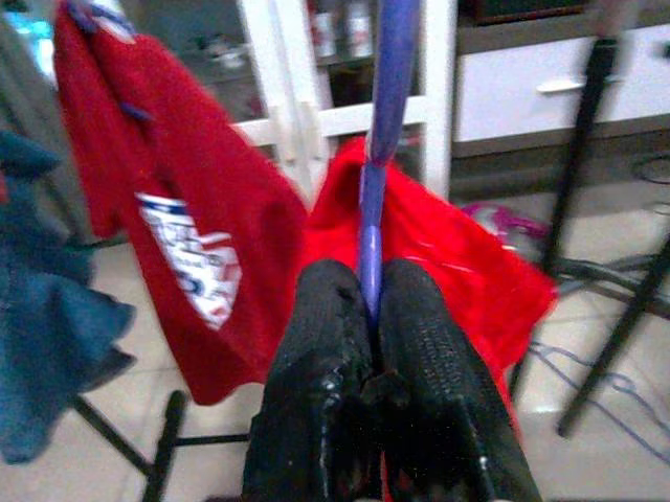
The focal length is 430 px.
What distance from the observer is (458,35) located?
897 millimetres

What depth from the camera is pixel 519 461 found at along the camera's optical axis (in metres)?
0.06

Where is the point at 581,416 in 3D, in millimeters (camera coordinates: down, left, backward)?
(304, -435, -738)

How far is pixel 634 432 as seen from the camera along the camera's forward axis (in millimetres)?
785

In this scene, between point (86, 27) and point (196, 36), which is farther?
point (196, 36)

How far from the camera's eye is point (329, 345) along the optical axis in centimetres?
6.2

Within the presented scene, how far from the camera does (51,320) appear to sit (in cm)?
43.9

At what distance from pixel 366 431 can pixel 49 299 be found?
490 millimetres

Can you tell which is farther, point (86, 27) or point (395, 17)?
point (86, 27)

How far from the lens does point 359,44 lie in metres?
0.92

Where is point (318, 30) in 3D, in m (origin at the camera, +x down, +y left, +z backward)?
(-0.461, 0.035, -0.907)

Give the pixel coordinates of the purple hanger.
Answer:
(377, 157)

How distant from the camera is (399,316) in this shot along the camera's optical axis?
0.07m

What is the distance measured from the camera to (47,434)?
17.30 inches

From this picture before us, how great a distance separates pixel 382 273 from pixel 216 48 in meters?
1.05

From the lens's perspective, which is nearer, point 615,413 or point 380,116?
point 380,116

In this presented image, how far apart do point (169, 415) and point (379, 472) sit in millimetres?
1000

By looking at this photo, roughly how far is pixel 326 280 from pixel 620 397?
0.99 m
